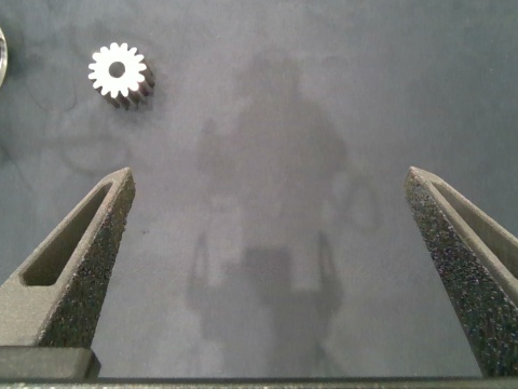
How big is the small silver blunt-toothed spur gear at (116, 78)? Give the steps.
Real span ≈ 4.8 cm
Edge pixels: (100, 93), (142, 56)
Span in pixels = √((142 - 100)² + (93 - 56)²) = 56 px
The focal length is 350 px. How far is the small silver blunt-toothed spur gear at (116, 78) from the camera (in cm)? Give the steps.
Distance from the camera = focal length · real span / span in pixels = 350 · 4.8 / 56 = 30.0 cm
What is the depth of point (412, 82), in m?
0.32
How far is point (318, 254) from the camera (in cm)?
30.5
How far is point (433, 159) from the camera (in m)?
0.31
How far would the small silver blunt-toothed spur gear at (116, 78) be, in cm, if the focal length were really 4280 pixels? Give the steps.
Distance from the camera = focal length · real span / span in pixels = 4280 · 4.8 / 56 = 366.9 cm
